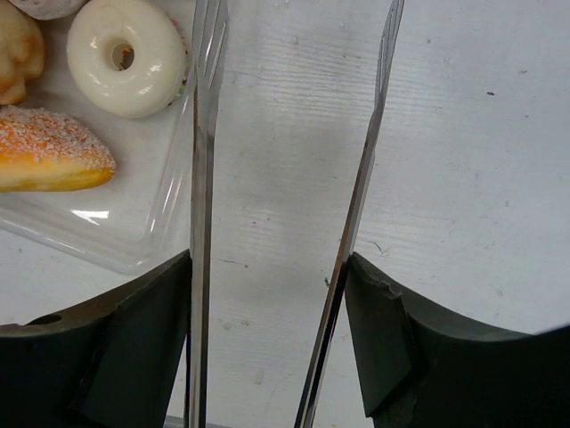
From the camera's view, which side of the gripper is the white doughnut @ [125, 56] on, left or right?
Left.

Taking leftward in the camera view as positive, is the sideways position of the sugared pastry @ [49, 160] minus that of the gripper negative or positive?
Positive.

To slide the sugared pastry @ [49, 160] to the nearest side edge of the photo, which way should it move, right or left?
Left.

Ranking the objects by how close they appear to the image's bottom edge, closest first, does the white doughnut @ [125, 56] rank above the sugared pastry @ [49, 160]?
No.

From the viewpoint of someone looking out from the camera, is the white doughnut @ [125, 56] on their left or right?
Left.

